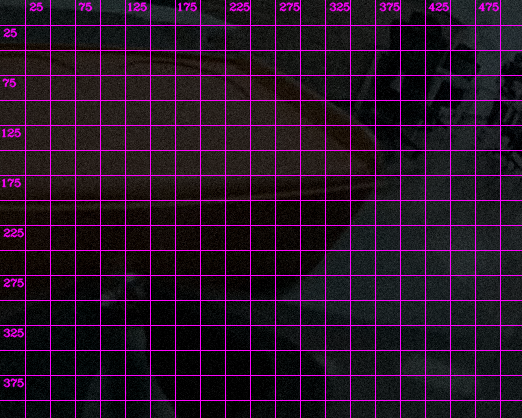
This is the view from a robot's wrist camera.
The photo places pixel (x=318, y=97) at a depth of 169 mm.
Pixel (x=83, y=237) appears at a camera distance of 88 mm.
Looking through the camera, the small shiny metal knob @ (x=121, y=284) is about 99 mm away.
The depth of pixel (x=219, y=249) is 127 mm.
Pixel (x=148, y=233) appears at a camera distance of 101 mm.
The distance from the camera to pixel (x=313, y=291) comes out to 180 mm.
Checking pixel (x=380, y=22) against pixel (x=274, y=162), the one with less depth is pixel (x=274, y=162).
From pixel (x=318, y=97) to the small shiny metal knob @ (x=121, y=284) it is 139 mm.
